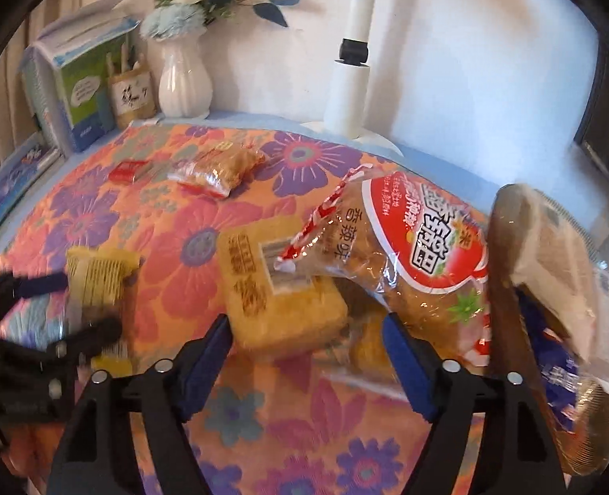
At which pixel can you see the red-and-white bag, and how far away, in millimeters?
(417, 247), 97 millimeters

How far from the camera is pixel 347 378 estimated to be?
12.4cm

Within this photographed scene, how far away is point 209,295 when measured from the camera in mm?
155

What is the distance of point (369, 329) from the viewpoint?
123mm

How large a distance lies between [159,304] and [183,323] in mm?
25

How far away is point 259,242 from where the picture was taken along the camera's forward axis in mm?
139

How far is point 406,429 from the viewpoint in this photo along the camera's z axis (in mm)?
106

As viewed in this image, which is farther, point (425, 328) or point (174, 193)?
point (174, 193)

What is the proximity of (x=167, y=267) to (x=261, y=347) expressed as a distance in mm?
108

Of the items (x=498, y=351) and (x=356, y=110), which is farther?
(x=356, y=110)

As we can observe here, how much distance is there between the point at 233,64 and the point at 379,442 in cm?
49.8

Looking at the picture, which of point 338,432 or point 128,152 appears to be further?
point 128,152

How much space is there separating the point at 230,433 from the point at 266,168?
0.224 metres

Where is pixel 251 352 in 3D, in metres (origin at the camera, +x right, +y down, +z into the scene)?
(-0.026, 0.051, 0.109)

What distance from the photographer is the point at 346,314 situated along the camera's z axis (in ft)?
0.383

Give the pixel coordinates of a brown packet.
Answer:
(543, 251)

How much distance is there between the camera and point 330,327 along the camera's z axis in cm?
11.5

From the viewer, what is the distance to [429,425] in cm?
10.6

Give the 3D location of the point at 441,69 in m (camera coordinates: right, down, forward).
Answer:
(0.188, -0.249, 0.232)
